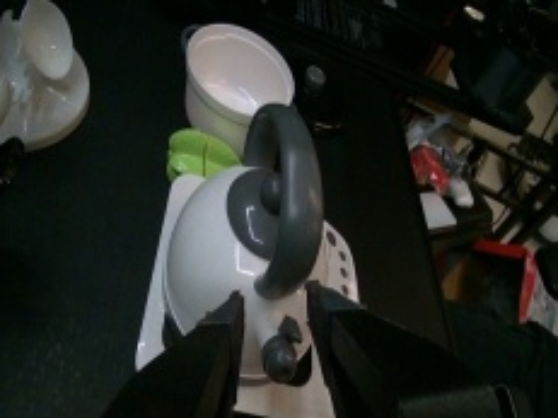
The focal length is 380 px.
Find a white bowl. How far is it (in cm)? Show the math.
Location: (240, 66)
Edge pixels: (189, 121), (267, 42)
Span in the image = √((267 - 189)² + (121 - 42)²) = 111 px
True span ≈ 12.9 cm
Depth = focal length · true span / span in the image = 380 · 12.9 / 111 = 44.2 cm
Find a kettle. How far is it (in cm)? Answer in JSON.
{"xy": [233, 259], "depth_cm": 23.0}
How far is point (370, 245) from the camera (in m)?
0.436
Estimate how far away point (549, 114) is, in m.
2.765
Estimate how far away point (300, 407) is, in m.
0.271
